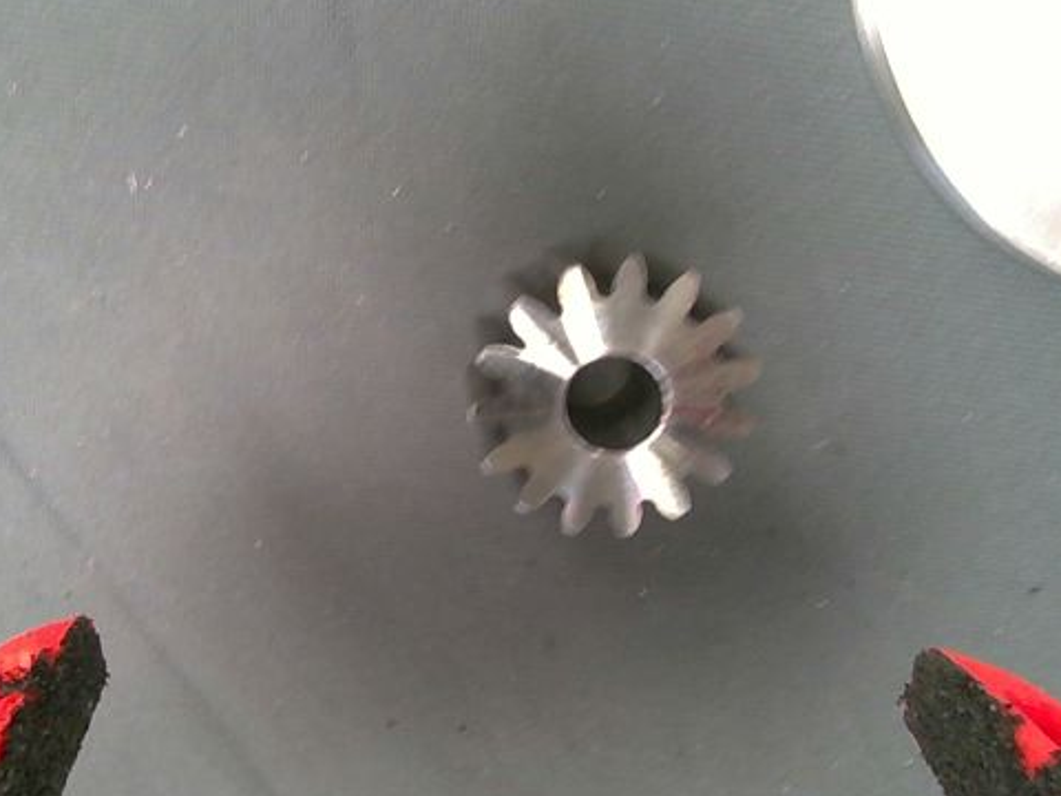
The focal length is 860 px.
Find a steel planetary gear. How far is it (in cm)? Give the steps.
Location: (606, 401)
Endpoints: (611, 526), (621, 266)
Size in pixels = sqrt((621 - 611)**2 + (526 - 266)**2) = 260 px
Physical size ~ 4.4 cm
Distance = focal length * physical size / size in pixels = 860 * 4.4 / 260 = 14.6 cm
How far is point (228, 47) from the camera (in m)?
0.127
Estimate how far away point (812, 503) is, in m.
0.152
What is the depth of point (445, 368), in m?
0.144
